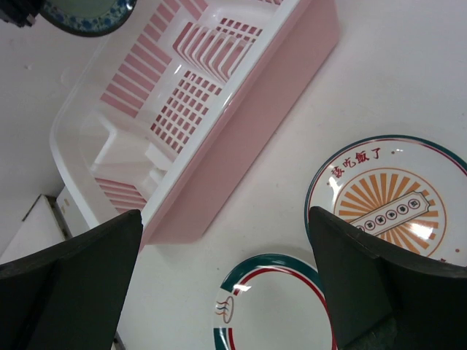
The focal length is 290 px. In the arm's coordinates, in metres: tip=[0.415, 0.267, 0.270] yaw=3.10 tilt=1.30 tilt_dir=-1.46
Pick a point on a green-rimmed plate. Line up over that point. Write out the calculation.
Green-rimmed plate: pixel (270, 308)
Where the gripper would land: (330, 258)
Offset right in the picture ~ -0.081 m
Offset up in the picture ~ -0.055 m
Picture right, in the arm's axes = (cos(yaw), sin(yaw)) = (cos(3.10), sin(3.10)) = (-0.999, 0.042)
Picture up, in the arm's axes = (-sin(yaw), cos(yaw)) = (-0.042, -0.999)
Move = offset right * picture right + offset up * picture up = -0.081 * (-0.999, 0.042) + (-0.055) * (-0.042, -0.999) = (0.083, 0.052) m
New position = tip + move = (0.415, 0.267) + (0.083, 0.052) = (0.498, 0.319) m
Length of the move = sqrt(0.083**2 + 0.052**2) = 0.098 m
Lined up to begin with (within 0.02 m)? 0.098 >= 0.02, so no
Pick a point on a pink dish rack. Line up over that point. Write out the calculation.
Pink dish rack: pixel (182, 95)
Where the gripper would land: (330, 258)
Offset right in the picture ~ -0.225 m
Offset up in the picture ~ 0.309 m
Picture right, in the arm's axes = (cos(yaw), sin(yaw)) = (cos(3.10), sin(3.10)) = (-0.999, 0.042)
Picture up, in the arm's axes = (-sin(yaw), cos(yaw)) = (-0.042, -0.999)
Move = offset right * picture right + offset up * picture up = -0.225 * (-0.999, 0.042) + 0.309 * (-0.042, -0.999) = (0.212, -0.318) m
New position = tip + move = (0.415, 0.267) + (0.212, -0.318) = (0.627, -0.051) m
Length of the move = sqrt(0.212**2 + (-0.318)**2) = 0.382 m
Lined up to begin with (within 0.02 m)? 0.382 >= 0.02, so no
